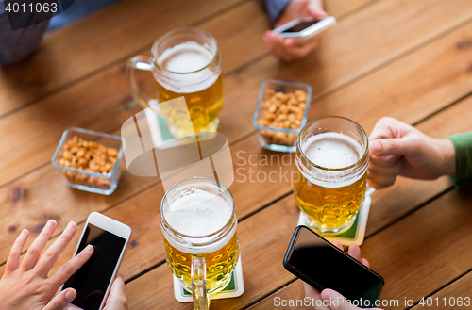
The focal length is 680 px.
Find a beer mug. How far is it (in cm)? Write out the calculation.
Location: (200, 236)
Edge pixels: (194, 177), (207, 308)
Size in the image = √((207 − 194)² + (308 − 177)²) = 132 px
Actual size ≈ 15.3 cm
Distance from the camera = focal length × actual size ÷ size in the image = 680 × 15.3 ÷ 132 = 78.8 cm
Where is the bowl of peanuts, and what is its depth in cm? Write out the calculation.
Location: (281, 114)
Edge pixels: (273, 150), (289, 82)
Size in the image = √((289 − 273)² + (150 − 82)²) = 70 px
Actual size ≈ 10.0 cm
Distance from the camera = focal length × actual size ÷ size in the image = 680 × 10.0 ÷ 70 = 97.1 cm
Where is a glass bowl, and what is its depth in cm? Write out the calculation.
Location: (85, 175)
Edge pixels: (58, 145), (119, 176)
Size in the image = √((119 − 58)² + (176 − 145)²) = 68 px
Actual size ≈ 9.5 cm
Distance from the camera = focal length × actual size ÷ size in the image = 680 × 9.5 ÷ 68 = 95.0 cm
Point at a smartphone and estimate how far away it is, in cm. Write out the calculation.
Location: (331, 269)
Edge pixels: (290, 244), (379, 297)
Size in the image = √((379 − 290)² + (297 − 244)²) = 104 px
Actual size ≈ 12.3 cm
Distance from the camera = focal length × actual size ÷ size in the image = 680 × 12.3 ÷ 104 = 80.4 cm
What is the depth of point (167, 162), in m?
0.970
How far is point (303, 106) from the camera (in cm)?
97.6
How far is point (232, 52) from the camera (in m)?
1.085
